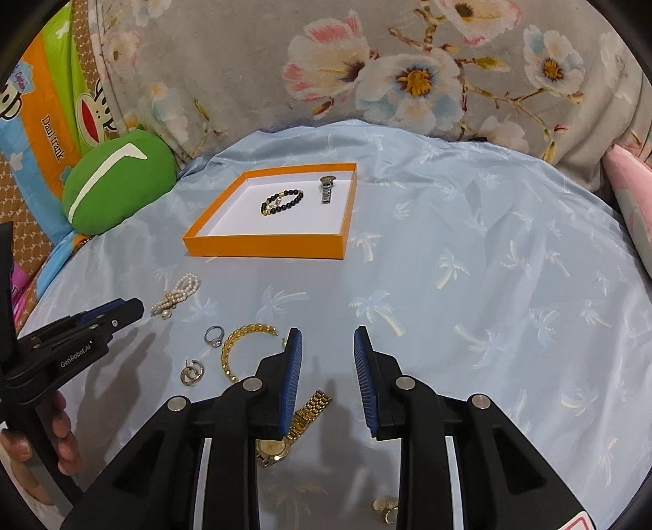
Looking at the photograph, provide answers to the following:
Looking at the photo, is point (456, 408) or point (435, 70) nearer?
point (456, 408)

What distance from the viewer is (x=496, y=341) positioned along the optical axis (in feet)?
0.560

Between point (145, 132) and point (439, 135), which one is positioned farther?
point (145, 132)

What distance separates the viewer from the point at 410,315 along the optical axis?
20.5cm

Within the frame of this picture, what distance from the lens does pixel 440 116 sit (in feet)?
1.327

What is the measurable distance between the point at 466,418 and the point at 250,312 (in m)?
0.201

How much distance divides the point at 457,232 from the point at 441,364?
0.580 feet

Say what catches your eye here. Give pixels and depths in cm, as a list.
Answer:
- pale blue bedsheet [468, 265]: 23.7 cm

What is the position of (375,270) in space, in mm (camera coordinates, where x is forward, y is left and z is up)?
(249, -47, 4)

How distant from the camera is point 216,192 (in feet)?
1.418

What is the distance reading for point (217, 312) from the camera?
0.229m

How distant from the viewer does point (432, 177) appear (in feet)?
1.167

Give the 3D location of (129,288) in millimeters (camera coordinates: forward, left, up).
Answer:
(269, 274, -20)

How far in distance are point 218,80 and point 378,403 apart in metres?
0.613

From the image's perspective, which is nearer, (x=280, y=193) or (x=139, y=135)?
(x=280, y=193)

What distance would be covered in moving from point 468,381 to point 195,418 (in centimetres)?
17.5

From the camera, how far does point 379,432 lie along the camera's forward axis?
2.52 inches

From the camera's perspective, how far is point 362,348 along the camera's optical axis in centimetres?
10.3
